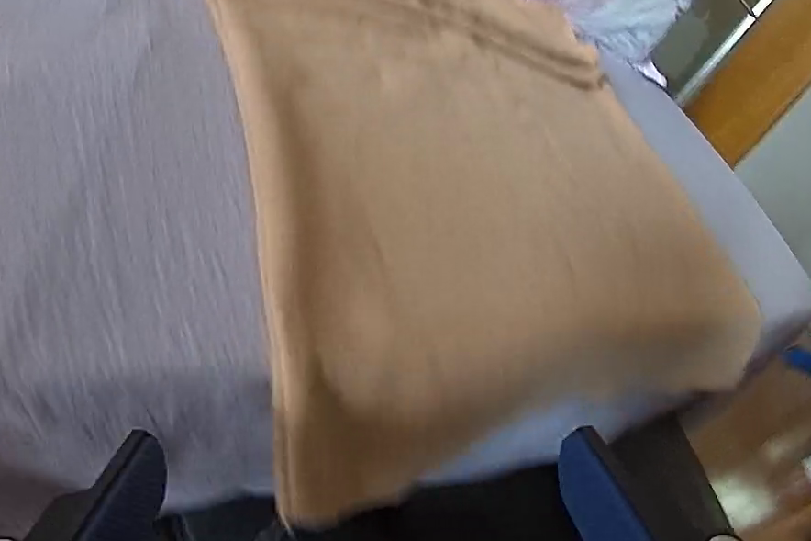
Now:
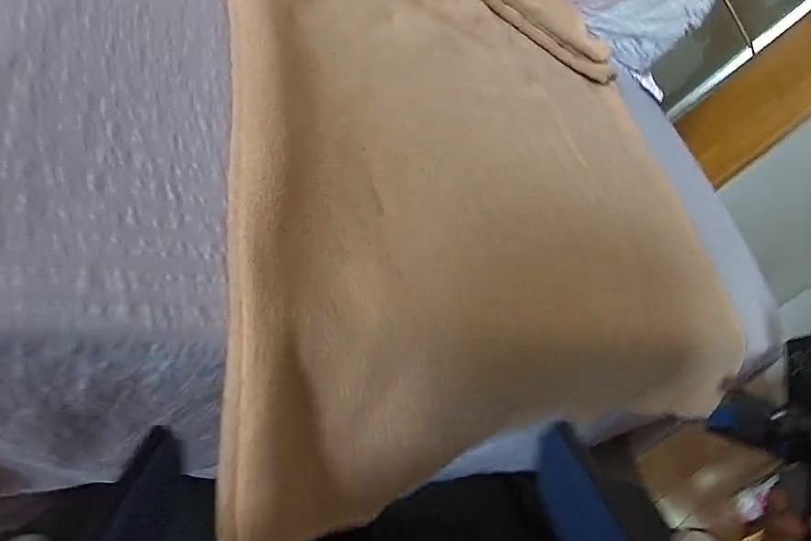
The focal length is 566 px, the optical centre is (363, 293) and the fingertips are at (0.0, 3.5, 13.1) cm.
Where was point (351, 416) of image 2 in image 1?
[370, 419]
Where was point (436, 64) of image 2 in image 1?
[425, 111]
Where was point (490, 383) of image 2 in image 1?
[503, 385]
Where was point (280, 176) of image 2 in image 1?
[296, 247]
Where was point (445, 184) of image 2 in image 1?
[443, 219]
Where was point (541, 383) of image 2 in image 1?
[554, 381]
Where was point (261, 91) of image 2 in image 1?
[273, 176]
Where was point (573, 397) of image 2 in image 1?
[590, 389]
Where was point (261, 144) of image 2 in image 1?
[278, 222]
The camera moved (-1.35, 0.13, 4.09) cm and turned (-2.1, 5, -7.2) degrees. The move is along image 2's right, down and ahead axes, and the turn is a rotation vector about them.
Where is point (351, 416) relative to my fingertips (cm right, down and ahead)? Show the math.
In image 1: (370, 419)
Lens distortion: small
With the camera's turn undone = (370, 419) rotated by (2.1, -5, 7.2) degrees = (306, 395)
Shift in x = 306 − 351 = -45 px
Pixels from centre = 306 − 363 = -57 px
Depth = (focal length × move right − pixels from centre × move ahead) / shift = (566 × (-1.35) − (-57) × 4.09) / (-45) = (-764.1 − (-233.13)) / (-45) = -530.97 / (-45) = 11.8 cm
Right of the camera = (x − centre x) × depth / focal length = (351 − 363) × 11.8 / 566 = -0.3 cm
Down from the camera = (y − centre y) × depth / focal length = (416 − 293) × 11.8 / 566 = 2.6 cm
Offset = (right, down, depth) − fingertips = (-0.3, 2.6, 11.8) − (0.0, 3.5, 13.1) = (-0.3, -0.9, -1.3) cm
If I closed now, would that point be between the fingertips? maybe
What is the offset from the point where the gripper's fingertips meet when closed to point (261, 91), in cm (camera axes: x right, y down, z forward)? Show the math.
In image 1: (273, 176)
Lens distortion: too large to triangulate
Estimated depth ≈ 13.1 cm
Right of the camera ≈ -2.5 cm
Down from the camera ≈ -5.0 cm
Offset = (right, down, depth) − fingertips = (-2.5, -5.0, 13.1) − (0.0, 3.5, 13.1) = (-2.5, -8.5, 0.0) cm
If I closed now, would that point be between the fingertips? no
